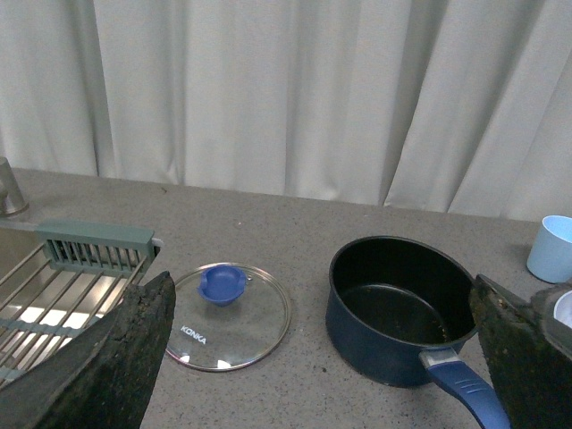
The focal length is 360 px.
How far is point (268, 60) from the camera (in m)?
0.578
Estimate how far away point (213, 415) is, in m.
0.349
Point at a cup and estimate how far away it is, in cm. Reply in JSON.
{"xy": [549, 263], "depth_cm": 53.5}
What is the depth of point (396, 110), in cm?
60.9
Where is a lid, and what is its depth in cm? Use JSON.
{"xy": [217, 313], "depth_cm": 45.6}
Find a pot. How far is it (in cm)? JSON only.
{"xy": [399, 322], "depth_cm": 45.5}
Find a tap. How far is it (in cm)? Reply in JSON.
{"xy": [12, 203], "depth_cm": 61.7}
